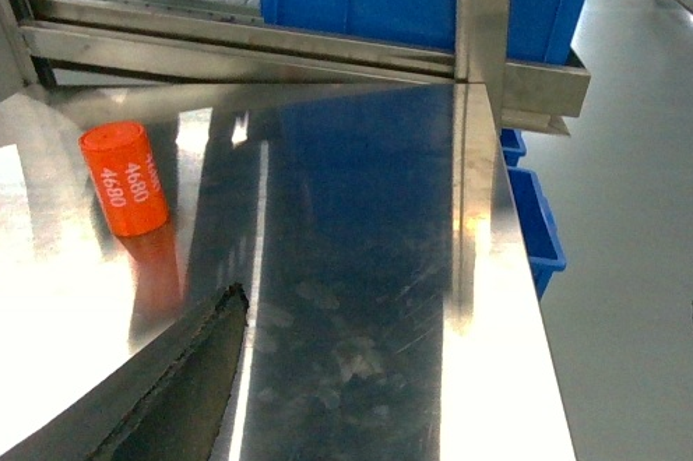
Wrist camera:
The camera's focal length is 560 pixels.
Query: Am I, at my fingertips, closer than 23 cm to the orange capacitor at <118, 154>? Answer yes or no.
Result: No.
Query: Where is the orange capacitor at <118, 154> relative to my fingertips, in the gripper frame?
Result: 24.1 cm left; 12.8 cm down; 29.1 cm forward.
